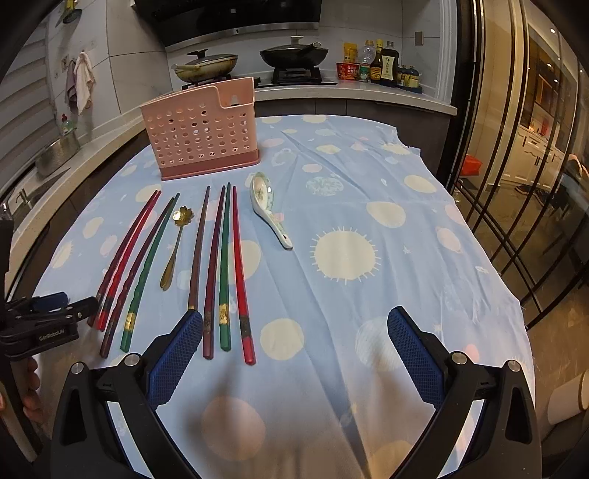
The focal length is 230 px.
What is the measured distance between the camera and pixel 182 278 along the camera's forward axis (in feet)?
0.665

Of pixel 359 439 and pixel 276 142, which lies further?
pixel 276 142

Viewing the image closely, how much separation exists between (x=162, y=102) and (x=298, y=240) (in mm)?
291

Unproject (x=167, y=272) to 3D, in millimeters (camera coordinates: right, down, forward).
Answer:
(-131, 25, 206)

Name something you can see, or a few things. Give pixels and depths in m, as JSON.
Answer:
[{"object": "blue sun-patterned tablecloth", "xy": [368, 295], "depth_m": 0.186}, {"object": "pink holder", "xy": [203, 136], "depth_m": 0.304}, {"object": "gold spoon", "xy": [175, 251], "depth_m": 0.228}, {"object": "ceramic spoon", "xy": [269, 210], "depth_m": 0.262}]

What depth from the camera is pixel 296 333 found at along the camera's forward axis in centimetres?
16.6

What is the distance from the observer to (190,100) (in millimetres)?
255

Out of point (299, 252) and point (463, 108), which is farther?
point (463, 108)

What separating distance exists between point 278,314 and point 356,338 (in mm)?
65

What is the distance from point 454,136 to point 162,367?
1220 millimetres

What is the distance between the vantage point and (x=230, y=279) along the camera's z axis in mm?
203

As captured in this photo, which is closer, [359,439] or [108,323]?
[359,439]

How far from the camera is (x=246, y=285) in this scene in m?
0.198

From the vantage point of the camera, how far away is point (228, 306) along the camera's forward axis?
18.1 centimetres

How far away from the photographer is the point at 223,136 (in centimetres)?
31.2

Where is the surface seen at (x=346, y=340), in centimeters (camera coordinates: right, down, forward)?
(3.8, 7.0, 16.0)

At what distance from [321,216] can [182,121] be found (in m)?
0.256

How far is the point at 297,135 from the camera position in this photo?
44.8 centimetres
